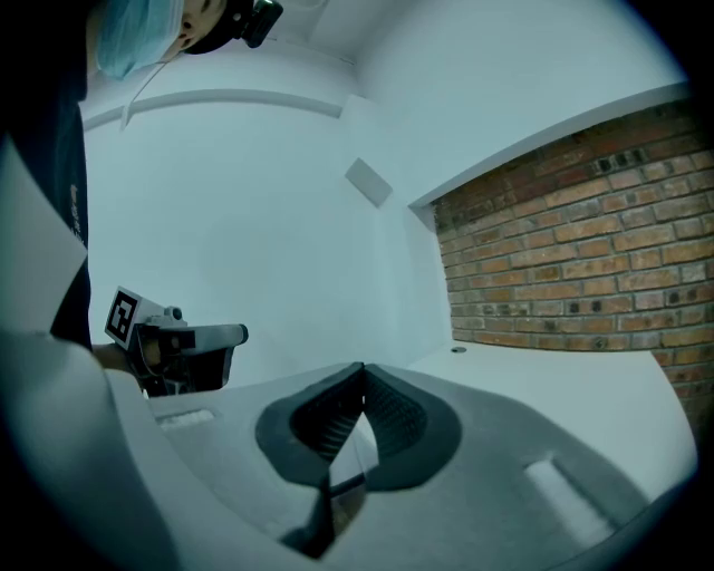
Q: What's the range from the camera to the surface at (414, 173)? Use a full sentence.
A: Relative to the camera, the surface at (414, 173) sits at a depth of 66.3 cm.
Q: need distance the surface at (291, 174) to the surface at (210, 222)
Use a full sentence.
A: The distance from the surface at (291, 174) to the surface at (210, 222) is 40.7 cm.
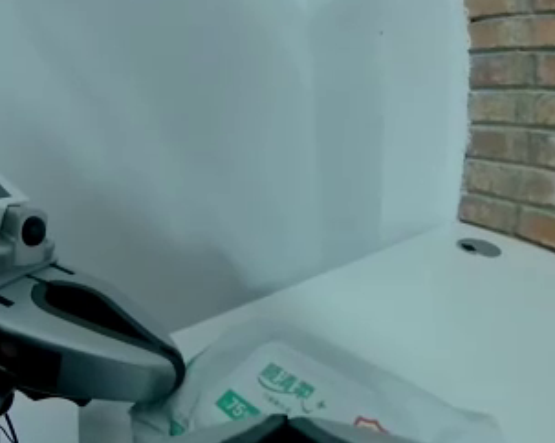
Q: What's the range from the camera to the surface at (237, 75)? Use a full sentence.
A: Relative to the camera, the surface at (237, 75) sits at a depth of 33.3 cm.
Q: need distance the surface at (427, 348) to the surface at (237, 75)
Use a full sentence.
A: The distance from the surface at (427, 348) to the surface at (237, 75) is 35.9 cm.
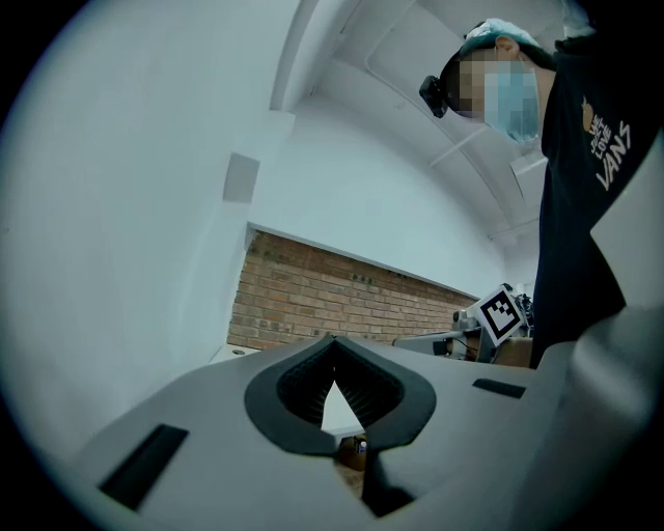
Q: What's the range from the camera to the surface at (402, 142)? Use a full sentence.
A: Relative to the camera, the surface at (402, 142) sits at a depth of 152.5 cm.
Q: need distance the surface at (402, 142) to the surface at (340, 324)
Use a full sentence.
A: The distance from the surface at (402, 142) to the surface at (340, 324) is 211.4 cm.
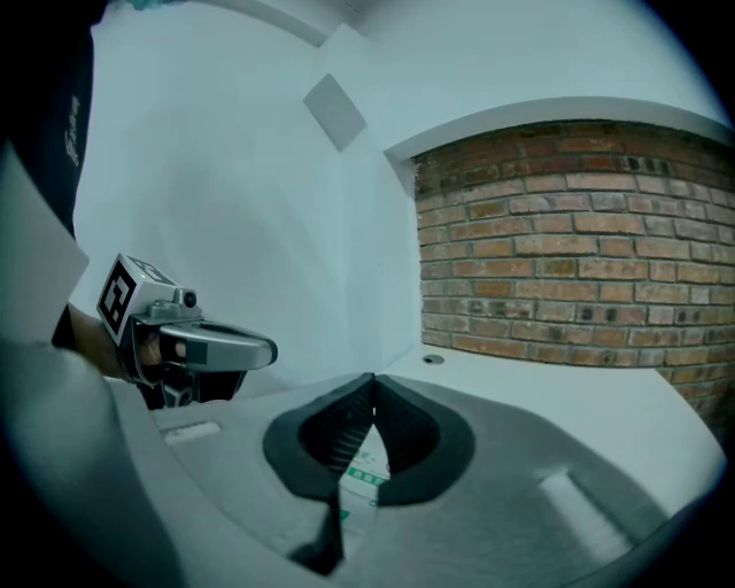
Q: What's the range from the camera to the surface at (256, 278)? Use a full sentence.
A: Relative to the camera, the surface at (256, 278) sits at a depth of 38.2 cm.
Q: need distance the surface at (373, 222) to the surface at (242, 153)
Use a full sentence.
A: The distance from the surface at (373, 222) to the surface at (242, 153) is 40.9 cm.
